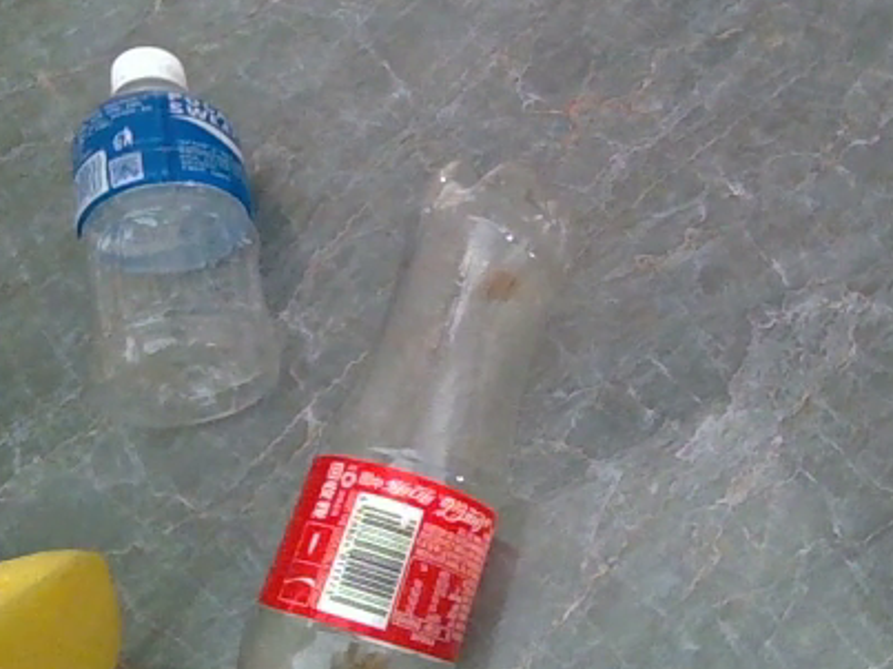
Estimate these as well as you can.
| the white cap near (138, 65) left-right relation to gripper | left |
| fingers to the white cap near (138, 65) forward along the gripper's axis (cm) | 29 |
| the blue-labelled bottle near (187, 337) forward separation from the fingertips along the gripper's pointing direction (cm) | 18 |
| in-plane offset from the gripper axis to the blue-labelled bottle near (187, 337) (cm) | 12 to the left / 7 down |
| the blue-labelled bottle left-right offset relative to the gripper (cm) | 12 to the left |
